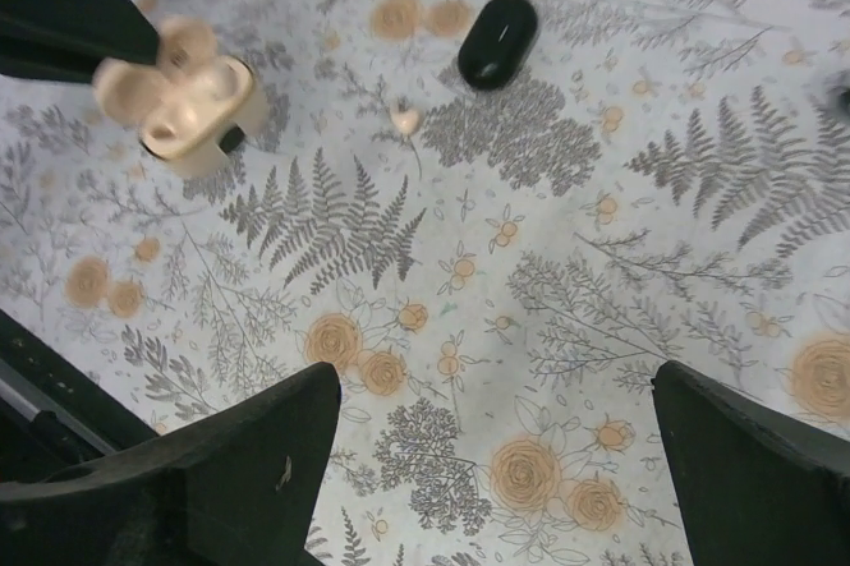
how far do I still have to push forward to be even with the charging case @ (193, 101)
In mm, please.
124
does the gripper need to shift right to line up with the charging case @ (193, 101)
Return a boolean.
false
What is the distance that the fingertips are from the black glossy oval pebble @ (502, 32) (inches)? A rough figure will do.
11
